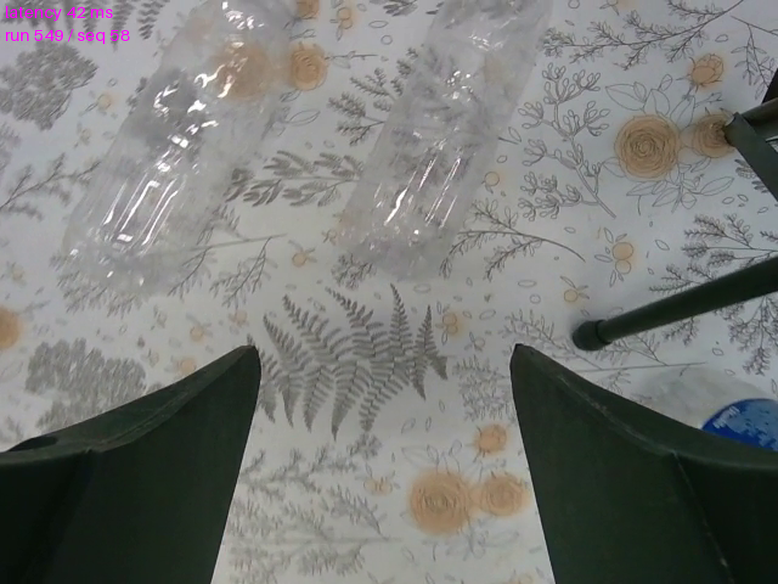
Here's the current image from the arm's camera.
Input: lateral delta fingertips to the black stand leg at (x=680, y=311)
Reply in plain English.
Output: Laterally, the black stand leg at (x=680, y=311) lies away from the gripper tips by 14 cm right.
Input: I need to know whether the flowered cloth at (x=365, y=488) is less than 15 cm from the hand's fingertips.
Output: No.
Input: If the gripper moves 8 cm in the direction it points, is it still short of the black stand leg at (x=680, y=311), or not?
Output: No.
